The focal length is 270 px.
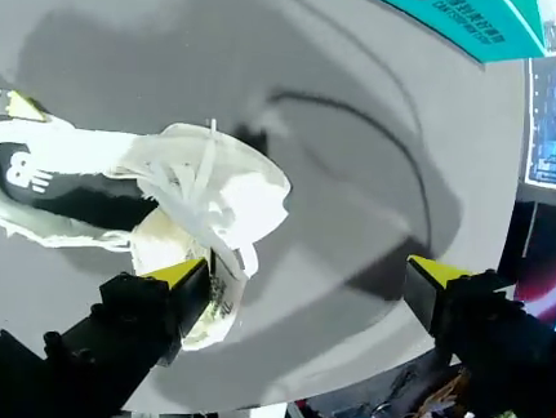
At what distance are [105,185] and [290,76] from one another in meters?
0.21

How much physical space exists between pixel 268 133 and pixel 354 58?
0.13 meters

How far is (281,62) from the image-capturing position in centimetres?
24.2

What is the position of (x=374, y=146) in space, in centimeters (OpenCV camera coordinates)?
(11.5, -7.3, 30.4)

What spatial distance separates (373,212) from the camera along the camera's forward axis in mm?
328

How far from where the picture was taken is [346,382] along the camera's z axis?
41.7 centimetres

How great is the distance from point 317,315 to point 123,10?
0.41m

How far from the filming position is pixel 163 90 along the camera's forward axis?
21.4 cm

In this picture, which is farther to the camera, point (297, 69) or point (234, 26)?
point (297, 69)

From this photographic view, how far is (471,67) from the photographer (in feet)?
1.11

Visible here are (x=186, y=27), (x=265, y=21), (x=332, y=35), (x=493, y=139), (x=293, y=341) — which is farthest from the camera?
(x=493, y=139)

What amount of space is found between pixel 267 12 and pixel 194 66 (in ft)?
0.31

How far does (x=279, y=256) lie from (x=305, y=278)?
0.05 metres

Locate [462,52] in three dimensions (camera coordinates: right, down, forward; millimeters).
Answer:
(307, -251, 322)

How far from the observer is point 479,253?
1.558 ft

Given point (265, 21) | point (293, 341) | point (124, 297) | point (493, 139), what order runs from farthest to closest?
point (493, 139)
point (293, 341)
point (265, 21)
point (124, 297)

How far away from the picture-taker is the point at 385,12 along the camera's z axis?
260mm

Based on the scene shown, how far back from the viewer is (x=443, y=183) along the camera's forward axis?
0.37 meters

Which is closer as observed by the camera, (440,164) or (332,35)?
(332,35)

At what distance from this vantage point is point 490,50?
0.28 m

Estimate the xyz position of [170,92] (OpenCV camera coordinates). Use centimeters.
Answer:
(-9.9, -10.1, 21.7)

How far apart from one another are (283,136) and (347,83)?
0.318ft

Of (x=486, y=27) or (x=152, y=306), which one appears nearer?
(x=152, y=306)
